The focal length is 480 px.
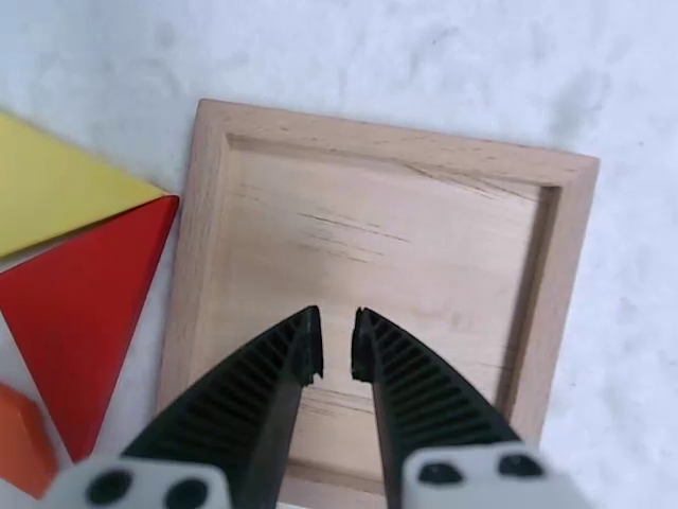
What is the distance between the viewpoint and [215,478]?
6.9cm

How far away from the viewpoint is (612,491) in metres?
0.155

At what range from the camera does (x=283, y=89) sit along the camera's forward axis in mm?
151

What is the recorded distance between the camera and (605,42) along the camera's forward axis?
14.5cm

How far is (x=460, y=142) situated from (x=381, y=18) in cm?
4.5

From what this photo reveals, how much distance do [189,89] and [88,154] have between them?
0.039 m

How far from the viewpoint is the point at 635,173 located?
0.484 feet

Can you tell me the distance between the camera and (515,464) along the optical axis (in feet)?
0.249

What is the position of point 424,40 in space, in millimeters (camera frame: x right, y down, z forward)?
(24, -66, 148)

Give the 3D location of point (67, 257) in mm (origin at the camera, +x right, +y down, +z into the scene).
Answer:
(-90, 1, 154)

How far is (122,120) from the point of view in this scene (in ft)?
0.506

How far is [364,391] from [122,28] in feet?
0.459

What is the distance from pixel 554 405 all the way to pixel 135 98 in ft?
0.547

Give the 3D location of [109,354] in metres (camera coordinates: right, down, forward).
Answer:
(-0.078, 0.033, 0.158)

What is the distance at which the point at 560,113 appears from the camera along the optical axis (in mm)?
147

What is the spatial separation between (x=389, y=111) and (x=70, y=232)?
4.43 inches

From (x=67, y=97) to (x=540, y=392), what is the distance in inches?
7.04

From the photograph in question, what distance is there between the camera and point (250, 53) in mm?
151
